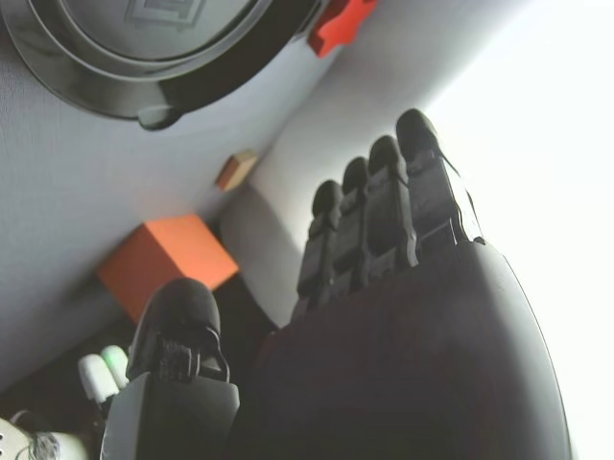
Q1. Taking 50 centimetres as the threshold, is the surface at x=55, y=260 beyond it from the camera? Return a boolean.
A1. false

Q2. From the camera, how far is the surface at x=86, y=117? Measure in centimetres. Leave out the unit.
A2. 17.9

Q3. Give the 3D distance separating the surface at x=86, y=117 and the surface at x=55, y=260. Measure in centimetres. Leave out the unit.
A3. 17.8

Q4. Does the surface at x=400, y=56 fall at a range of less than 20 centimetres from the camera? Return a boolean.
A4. false

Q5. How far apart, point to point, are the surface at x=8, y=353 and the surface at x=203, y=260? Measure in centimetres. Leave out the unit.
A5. 28.3

